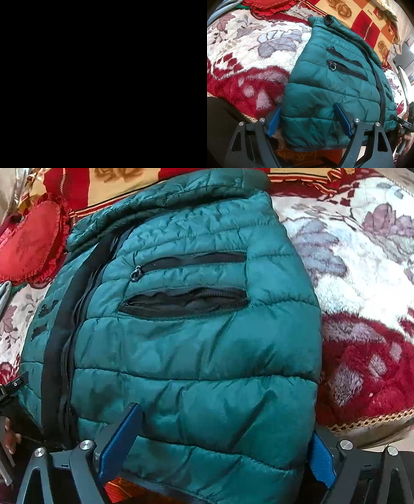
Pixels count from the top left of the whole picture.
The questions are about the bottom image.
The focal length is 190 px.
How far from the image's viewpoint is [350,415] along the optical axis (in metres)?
0.096

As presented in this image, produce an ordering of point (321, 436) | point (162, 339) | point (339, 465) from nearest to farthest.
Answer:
point (339, 465) < point (321, 436) < point (162, 339)

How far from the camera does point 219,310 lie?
12.2 cm

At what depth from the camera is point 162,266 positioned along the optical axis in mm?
161

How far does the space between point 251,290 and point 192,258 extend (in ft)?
0.211

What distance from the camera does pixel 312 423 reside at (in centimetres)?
7.5

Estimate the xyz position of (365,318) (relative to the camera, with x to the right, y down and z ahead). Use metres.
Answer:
(0.132, -0.018, 0.115)

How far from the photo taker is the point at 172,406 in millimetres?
105

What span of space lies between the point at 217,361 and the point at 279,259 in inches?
3.56

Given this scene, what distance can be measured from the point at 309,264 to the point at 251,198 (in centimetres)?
12.8

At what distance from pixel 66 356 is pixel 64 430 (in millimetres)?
74

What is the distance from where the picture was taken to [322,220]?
186mm

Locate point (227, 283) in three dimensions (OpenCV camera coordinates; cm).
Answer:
(1.5, -3.8, 13.2)

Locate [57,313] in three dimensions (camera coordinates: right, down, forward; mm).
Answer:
(-182, -33, 175)

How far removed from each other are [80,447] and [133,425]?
0.119 feet

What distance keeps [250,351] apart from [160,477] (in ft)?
0.327

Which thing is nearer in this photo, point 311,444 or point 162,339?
point 311,444

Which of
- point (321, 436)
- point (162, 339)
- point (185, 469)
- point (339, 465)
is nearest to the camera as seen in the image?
point (339, 465)

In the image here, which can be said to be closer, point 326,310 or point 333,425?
point 333,425

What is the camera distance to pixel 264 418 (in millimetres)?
85

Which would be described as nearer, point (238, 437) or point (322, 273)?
point (238, 437)

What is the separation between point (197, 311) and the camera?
127 mm

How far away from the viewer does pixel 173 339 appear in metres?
0.121
